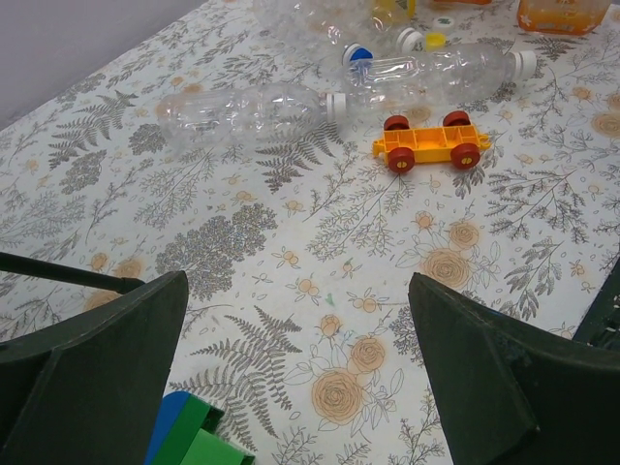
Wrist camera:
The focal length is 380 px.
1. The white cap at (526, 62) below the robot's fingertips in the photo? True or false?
False.
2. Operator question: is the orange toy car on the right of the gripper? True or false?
true
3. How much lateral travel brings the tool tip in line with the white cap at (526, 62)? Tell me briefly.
24.5 cm right, more or less.
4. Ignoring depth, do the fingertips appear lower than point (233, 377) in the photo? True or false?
False.
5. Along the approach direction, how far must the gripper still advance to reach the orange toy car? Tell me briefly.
Something like 24.6 cm.
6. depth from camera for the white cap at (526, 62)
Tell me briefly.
Estimated at 41.1 cm.
